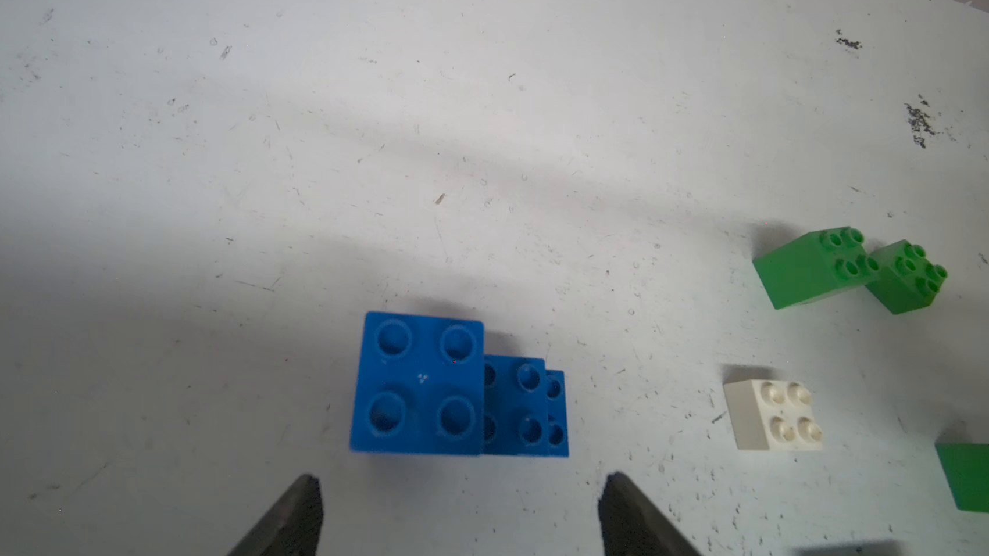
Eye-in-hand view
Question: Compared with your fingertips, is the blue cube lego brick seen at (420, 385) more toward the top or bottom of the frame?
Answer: Top

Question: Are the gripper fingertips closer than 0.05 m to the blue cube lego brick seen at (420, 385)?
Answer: Yes

